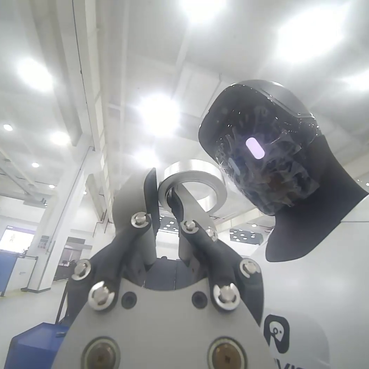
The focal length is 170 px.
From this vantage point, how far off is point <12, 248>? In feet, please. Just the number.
15.0

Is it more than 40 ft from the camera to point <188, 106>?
no

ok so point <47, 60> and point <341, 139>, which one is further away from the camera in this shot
point <341, 139>

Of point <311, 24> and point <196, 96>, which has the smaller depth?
point <311, 24>

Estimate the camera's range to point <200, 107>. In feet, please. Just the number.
17.2

